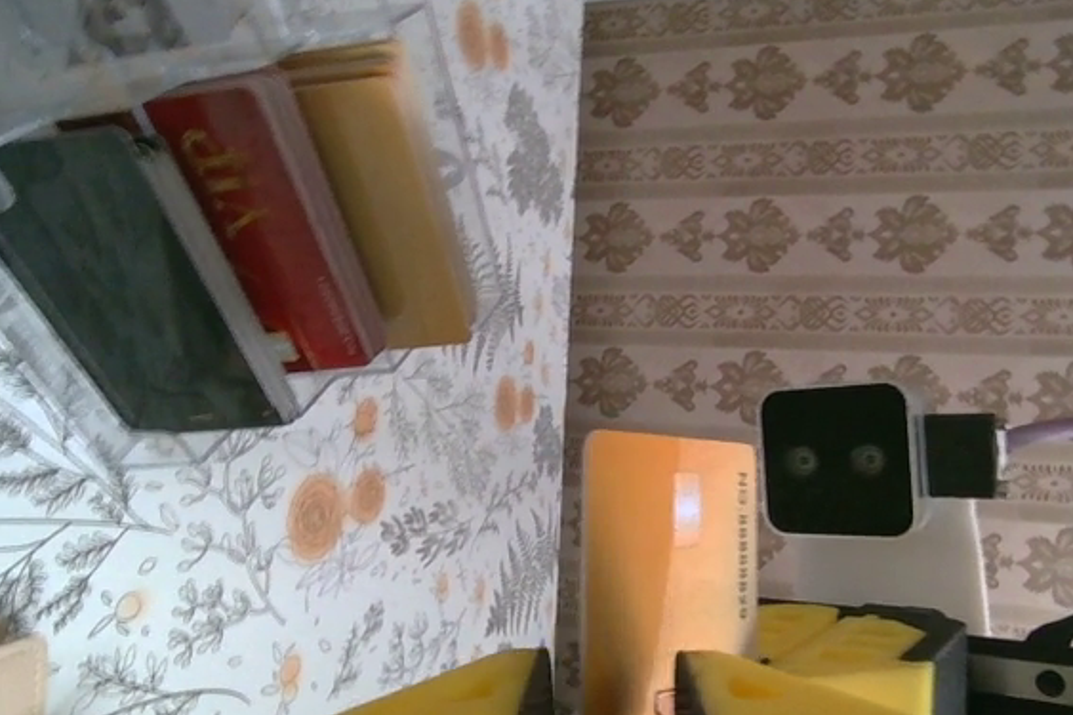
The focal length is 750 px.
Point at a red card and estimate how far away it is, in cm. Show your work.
Position in the image: (271, 220)
Opposite edges: (211, 85), (352, 367)
Apparent size = √((352 − 211)² + (367 − 85)²) = 315 px
Actual size ≈ 8.4 cm
Distance = focal length × actual size ÷ apparent size = 750 × 8.4 ÷ 315 = 20.0 cm
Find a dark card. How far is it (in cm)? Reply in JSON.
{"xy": [138, 296], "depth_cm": 19.6}
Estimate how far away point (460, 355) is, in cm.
45.9
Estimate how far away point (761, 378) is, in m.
0.68
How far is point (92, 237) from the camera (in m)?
0.18
